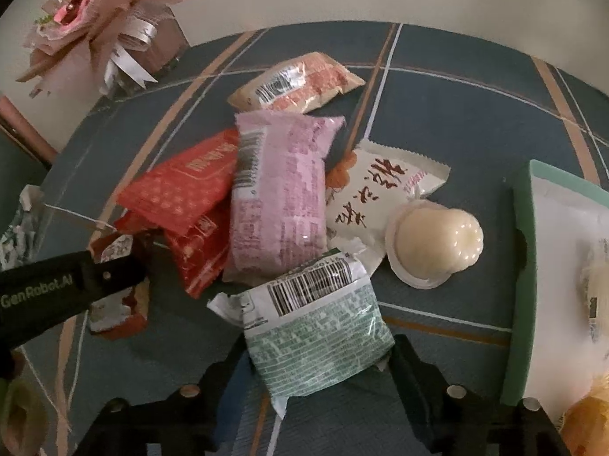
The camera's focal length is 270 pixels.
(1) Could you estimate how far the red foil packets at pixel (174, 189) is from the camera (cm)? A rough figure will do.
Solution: around 12 cm
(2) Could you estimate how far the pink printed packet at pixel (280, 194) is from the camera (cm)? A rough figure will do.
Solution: around 12 cm
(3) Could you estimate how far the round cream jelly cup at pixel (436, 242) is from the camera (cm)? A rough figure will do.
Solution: around 11 cm
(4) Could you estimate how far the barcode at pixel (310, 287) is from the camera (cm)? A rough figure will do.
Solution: around 10 cm
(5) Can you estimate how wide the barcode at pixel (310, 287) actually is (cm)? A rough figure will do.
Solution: around 1 cm
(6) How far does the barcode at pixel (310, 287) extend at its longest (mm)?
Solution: around 32 mm
